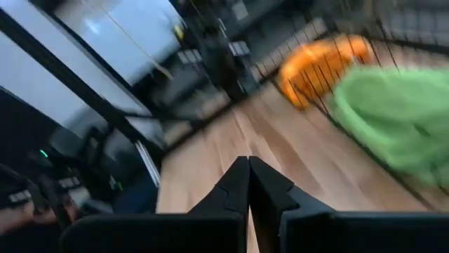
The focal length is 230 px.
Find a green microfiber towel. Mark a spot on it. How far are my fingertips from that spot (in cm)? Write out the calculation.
Where the fingertips would meet: pixel (249, 166), depth ≈ 10.9 cm
Green microfiber towel: pixel (390, 105), depth ≈ 29.6 cm
Ahead = object depth - fingertip depth = 29.6 - 10.9 = 18.7 cm
Right of the fingertips ≈ 20.2 cm
Down from the fingertips ≈ -4.7 cm
Straight-line distance = √(ahead² + right² + down²) = √(18.7² + 20.2² + (-4.7)²) = 27.9 cm
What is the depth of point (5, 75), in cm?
178.0
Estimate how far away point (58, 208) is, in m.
0.69
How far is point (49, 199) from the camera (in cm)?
68.5
